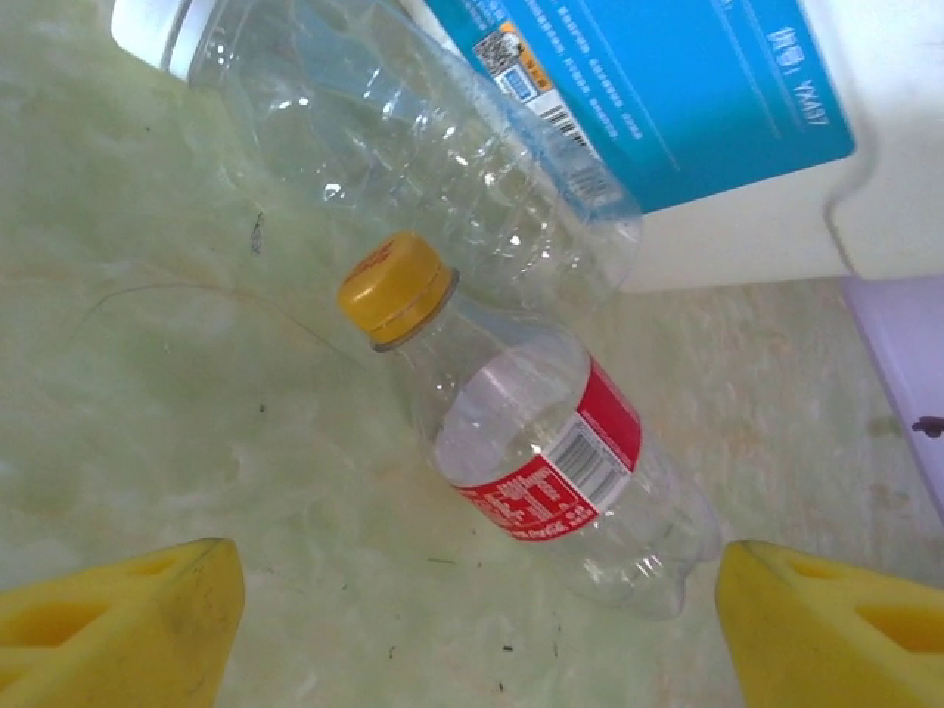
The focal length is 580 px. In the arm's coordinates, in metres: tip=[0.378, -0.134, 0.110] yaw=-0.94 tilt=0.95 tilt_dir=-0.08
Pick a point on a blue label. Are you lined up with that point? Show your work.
Blue label: at (699, 96)
Where the gripper would land if it went straight down: (261, 493)
Offset right in the image ≈ 0.086 m
Offset up in the image ≈ 0.117 m
Image right, in the arm's axes = (cos(yaw), sin(yaw)) = (cos(-0.94), sin(-0.94)) = (0.590, -0.808)
Image up, in the arm's axes = (-sin(yaw), cos(yaw)) = (0.808, 0.590)
Move = offset right × image right + offset up × image up = 0.086 × (0.590, -0.808) + 0.117 × (0.808, 0.590) = (0.145, 0.000) m
Goal = tip + move = (0.378, -0.134) + (0.145, 0.000) = (0.523, -0.134) m
Distance to move = √(0.145² + 0.000²) = 0.145 m
Lined up (within 0.02 m)? 0.145 ≥ 0.02, so no
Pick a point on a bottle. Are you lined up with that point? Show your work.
Bottle: at (525, 427)
Where the gripper would land if it went straight down: (261, 493)
Offset right in the image ≈ 0.052 m
Offset up in the image ≈ 0.020 m
Image right, in the arm's axes = (cos(yaw), sin(yaw)) = (cos(-0.94), sin(-0.94)) = (0.590, -0.808)
Image up, in the arm's axes = (-sin(yaw), cos(yaw)) = (0.808, 0.590)
Move = offset right × image right + offset up × image up = 0.052 × (0.590, -0.808) + 0.020 × (0.808, 0.590) = (0.047, -0.030) m
Goal = tip + move = (0.378, -0.134) + (0.047, -0.030) = (0.425, -0.164) m
Distance to move = √(0.047² + (-0.030)²) = 0.056 m
Lined up (within 0.02 m)? 0.056 ≥ 0.02, so no
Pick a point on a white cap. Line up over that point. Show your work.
White cap: at (158, 30)
Where the gripper would land if it went straight down: (261, 493)
Offset right in the image ≈ -0.043 m
Offset up in the image ≈ 0.108 m
Image right, in the arm's axes = (cos(yaw), sin(yaw)) = (cos(-0.94), sin(-0.94)) = (0.590, -0.808)
Image up, in the arm's axes = (-sin(yaw), cos(yaw)) = (0.808, 0.590)
Move = offset right × image right + offset up × image up = -0.043 × (0.590, -0.808) + 0.108 × (0.808, 0.590) = (0.062, 0.098) m
Goal = tip + move = (0.378, -0.134) + (0.062, 0.098) = (0.440, -0.036) m
Distance to move = √(0.062² + 0.098²) = 0.116 m
Lined up before moving (within 0.02 m)? 0.116 ≥ 0.02, so no
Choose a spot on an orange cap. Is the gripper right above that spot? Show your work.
Orange cap: at (401, 283)
Where the gripper would land if it went straight down: (261, 493)
Offset right in the image ≈ 0.016 m
Offset up in the image ≈ 0.056 m
Image right, in the arm's axes = (cos(yaw), sin(yaw)) = (cos(-0.94), sin(-0.94)) = (0.590, -0.808)
Image up, in the arm's axes = (-sin(yaw), cos(yaw)) = (0.808, 0.590)
Move = offset right × image right + offset up × image up = 0.016 × (0.590, -0.808) + 0.056 × (0.808, 0.590) = (0.055, 0.020) m
Goal = tip + move = (0.378, -0.134) + (0.055, 0.020) = (0.433, -0.114) m
Distance to move = √(0.055² + 0.020²) = 0.059 m
Lined up (within 0.02 m)? 0.059 ≥ 0.02, so no
